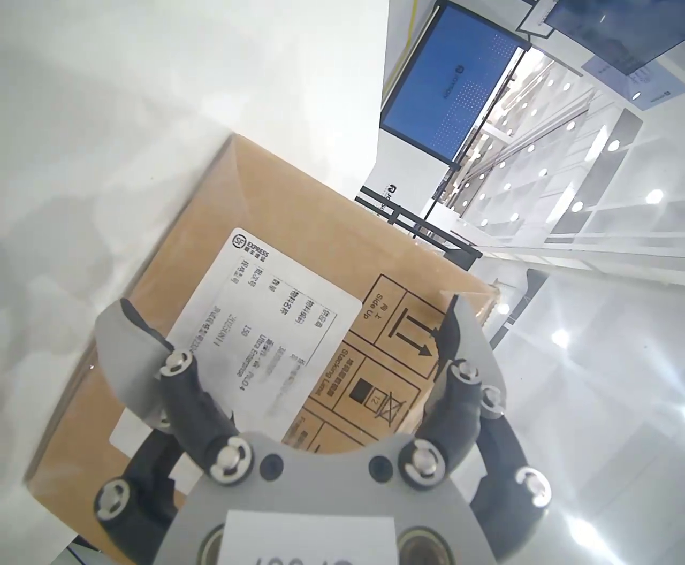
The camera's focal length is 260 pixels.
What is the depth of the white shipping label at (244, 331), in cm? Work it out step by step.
Real size ≈ 7.5 cm
Endpoints: (190, 298), (318, 376)
Size in the image = √((318 − 190)² + (376 − 298)²) = 150 px
Depth = focal length × real size ÷ size in the image = 260 × 7.5 ÷ 150 = 13.0 cm
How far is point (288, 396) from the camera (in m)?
0.126
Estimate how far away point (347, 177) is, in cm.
48.0
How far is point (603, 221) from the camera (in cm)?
310.4
